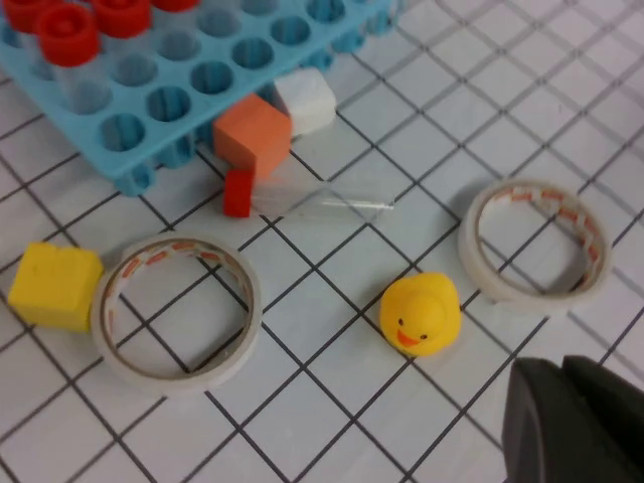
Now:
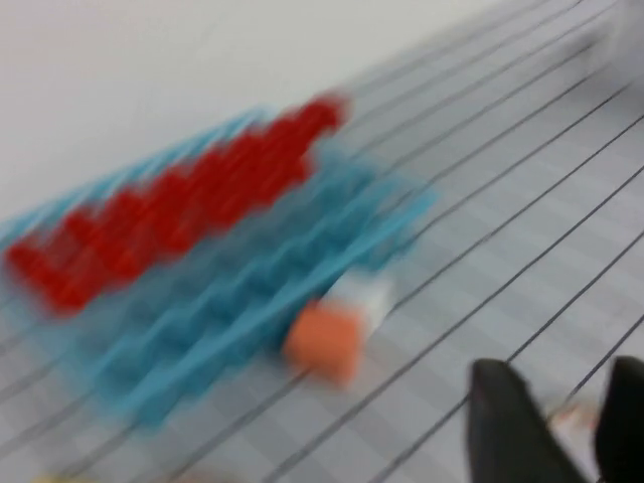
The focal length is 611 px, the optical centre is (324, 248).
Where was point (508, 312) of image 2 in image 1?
[476, 92]
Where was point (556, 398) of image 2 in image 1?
[509, 172]
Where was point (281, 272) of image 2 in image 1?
[271, 36]
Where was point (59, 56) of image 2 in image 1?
out of view
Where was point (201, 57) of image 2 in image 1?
out of view
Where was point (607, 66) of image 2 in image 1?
out of view
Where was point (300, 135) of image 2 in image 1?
out of view
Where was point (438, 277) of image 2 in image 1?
[415, 52]
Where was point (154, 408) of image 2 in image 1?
[154, 161]
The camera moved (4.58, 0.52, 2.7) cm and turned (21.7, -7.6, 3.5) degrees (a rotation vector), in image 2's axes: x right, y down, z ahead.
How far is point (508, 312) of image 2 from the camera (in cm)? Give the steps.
In image 1: (476, 92)
Lens distortion: small
Without the rotation = (476, 92) rotated by (-21.7, 7.6, -3.5) degrees = (558, 314)
Disparity in x = 558 - 508 = 50 px
Pixels from centre = 558 - 324 = 234 px
Depth = (focal length × move right - pixels from centre × move ahead) / disparity = (611 × 4.58 - 234 × 2.7) / 50 = (2798.38 - 631.8) / 50 = 2166.58 / 50 = 43.3 cm
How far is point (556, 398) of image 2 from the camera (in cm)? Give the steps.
In image 1: (509, 172)
Lens distortion: small
Without the rotation = (509, 172) rotated by (-21.7, 7.6, -3.5) degrees = (610, 395)
Disparity in x = 610 - 556 = 54 px
Pixels from centre = 610 - 324 = 286 px
Depth = (focal length × move right - pixels from centre × move ahead) / disparity = (611 × 4.58 - 286 × 2.7) / 54 = (2798.38 - 772.2) / 54 = 2026.18 / 54 = 37.5 cm
